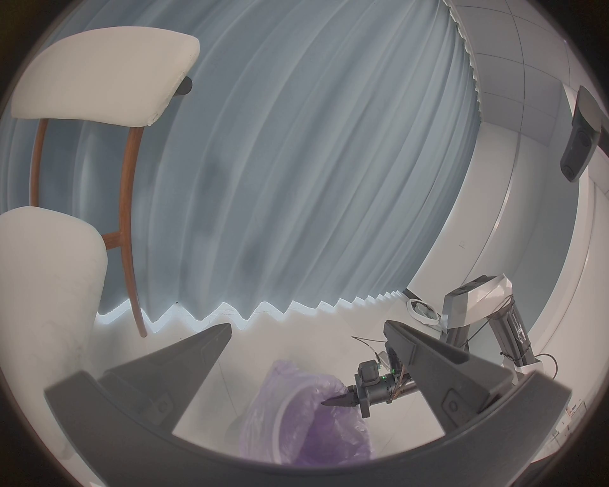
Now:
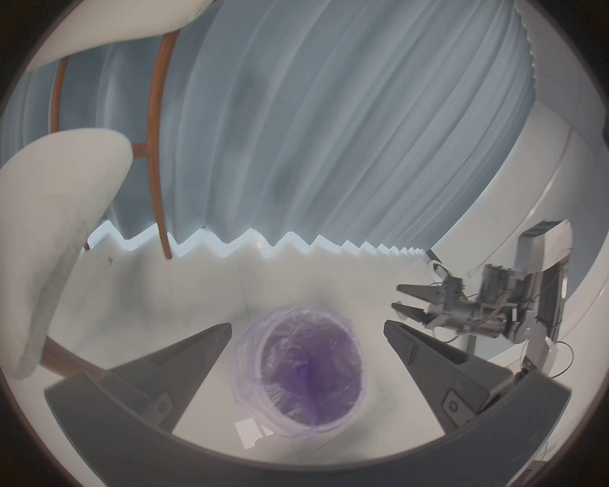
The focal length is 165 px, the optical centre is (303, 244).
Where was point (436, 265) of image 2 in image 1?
[414, 303]
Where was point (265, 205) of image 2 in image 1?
[236, 280]
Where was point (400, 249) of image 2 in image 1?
[375, 297]
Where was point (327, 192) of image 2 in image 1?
[295, 261]
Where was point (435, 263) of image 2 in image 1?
[414, 301]
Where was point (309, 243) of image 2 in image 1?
[283, 311]
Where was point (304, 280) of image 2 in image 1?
[282, 348]
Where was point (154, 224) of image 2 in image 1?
[128, 300]
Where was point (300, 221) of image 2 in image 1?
[272, 290]
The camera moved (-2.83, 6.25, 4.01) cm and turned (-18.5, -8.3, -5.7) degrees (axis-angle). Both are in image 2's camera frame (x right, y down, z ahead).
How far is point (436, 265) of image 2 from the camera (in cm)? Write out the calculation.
In image 1: (414, 303)
Lens distortion: too large to triangulate
Depth by eye ≈ 160.9 cm
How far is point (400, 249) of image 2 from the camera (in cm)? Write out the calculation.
In image 1: (375, 297)
Lens distortion: too large to triangulate
Depth by eye ≈ 145.0 cm
